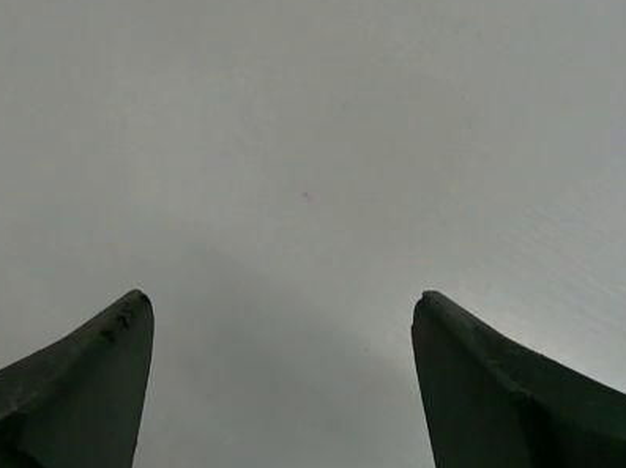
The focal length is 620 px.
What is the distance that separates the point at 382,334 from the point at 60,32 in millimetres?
335

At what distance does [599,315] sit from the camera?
37.3cm

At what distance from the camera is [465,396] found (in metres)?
0.108

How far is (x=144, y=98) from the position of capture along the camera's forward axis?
446mm

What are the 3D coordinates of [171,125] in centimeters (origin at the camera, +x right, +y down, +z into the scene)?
(-10.2, -7.8, 43.9)

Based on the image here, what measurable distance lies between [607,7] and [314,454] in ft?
1.134

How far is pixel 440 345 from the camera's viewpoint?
4.91 inches

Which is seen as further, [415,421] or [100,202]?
[100,202]

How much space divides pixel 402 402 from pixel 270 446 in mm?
85

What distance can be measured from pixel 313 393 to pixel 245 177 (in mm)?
149

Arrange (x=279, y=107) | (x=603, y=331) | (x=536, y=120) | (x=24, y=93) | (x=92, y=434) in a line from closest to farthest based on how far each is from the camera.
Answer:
(x=92, y=434), (x=603, y=331), (x=536, y=120), (x=279, y=107), (x=24, y=93)

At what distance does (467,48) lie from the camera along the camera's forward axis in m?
0.418

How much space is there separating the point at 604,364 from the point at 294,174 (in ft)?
0.727

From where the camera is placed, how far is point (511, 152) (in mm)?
400

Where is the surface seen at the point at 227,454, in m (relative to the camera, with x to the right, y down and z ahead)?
(-0.053, 0.136, 0.387)

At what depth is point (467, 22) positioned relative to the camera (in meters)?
0.422

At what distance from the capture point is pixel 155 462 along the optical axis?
1.288ft

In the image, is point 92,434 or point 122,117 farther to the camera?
point 122,117

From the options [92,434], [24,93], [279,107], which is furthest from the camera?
[24,93]

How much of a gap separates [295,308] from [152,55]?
0.217 meters

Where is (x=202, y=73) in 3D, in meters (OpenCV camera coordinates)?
(-0.080, -0.117, 0.444)

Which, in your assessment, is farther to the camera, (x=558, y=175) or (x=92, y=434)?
(x=558, y=175)

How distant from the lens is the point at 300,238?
0.408m
